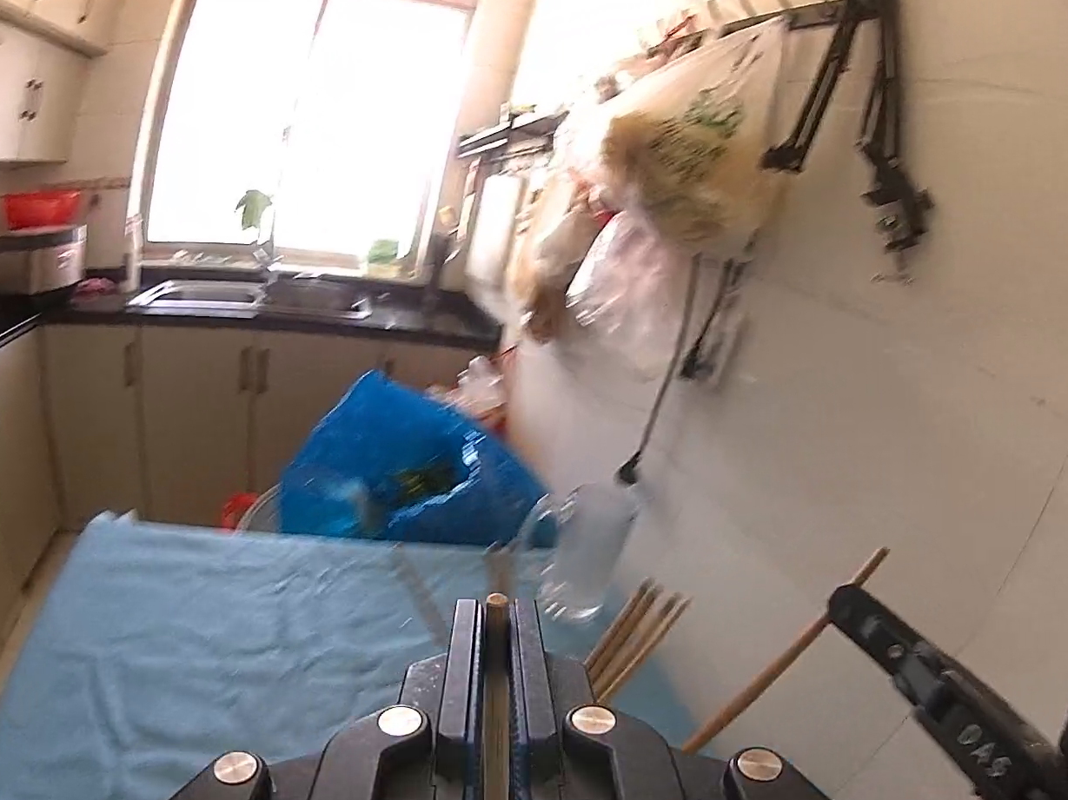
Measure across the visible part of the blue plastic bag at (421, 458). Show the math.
True span ≈ 38.7 cm
Endpoints: (300, 450), (525, 466)
Span in pixels = sqrt((525 - 300)^2 + (466 - 450)^2) = 226 px
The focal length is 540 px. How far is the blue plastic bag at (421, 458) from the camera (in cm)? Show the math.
Depth = focal length * true span / span in pixels = 540 * 38.7 / 226 = 92.5 cm
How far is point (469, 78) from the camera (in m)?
1.595
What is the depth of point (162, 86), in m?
1.306
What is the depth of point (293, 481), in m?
0.797
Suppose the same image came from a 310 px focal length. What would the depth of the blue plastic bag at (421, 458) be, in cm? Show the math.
Depth = focal length * true span / span in pixels = 310 * 38.7 / 226 = 53.1 cm
